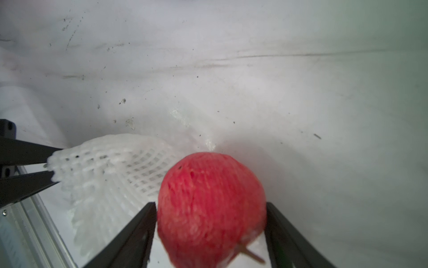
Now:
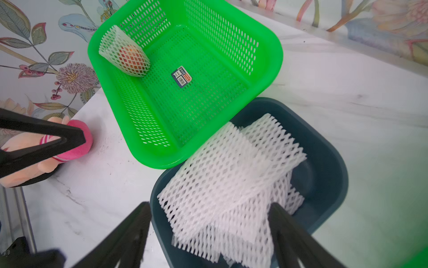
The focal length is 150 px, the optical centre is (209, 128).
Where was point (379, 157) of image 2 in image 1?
out of view
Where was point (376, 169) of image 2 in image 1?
out of view
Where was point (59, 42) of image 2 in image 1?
out of view
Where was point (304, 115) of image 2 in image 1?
out of view
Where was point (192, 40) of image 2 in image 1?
out of view
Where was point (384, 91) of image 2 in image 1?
out of view
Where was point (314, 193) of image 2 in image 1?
out of view
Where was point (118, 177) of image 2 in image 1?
out of view
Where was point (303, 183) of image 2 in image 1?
out of view
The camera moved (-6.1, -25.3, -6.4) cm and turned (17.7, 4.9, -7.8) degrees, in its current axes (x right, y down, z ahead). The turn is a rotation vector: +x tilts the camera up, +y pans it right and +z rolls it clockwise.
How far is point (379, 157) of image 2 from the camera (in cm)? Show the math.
In image 1: out of view, so can't triangulate
Estimated depth: about 21.9 cm
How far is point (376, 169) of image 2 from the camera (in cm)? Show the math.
In image 1: out of view, so can't triangulate
Estimated depth: about 21.5 cm
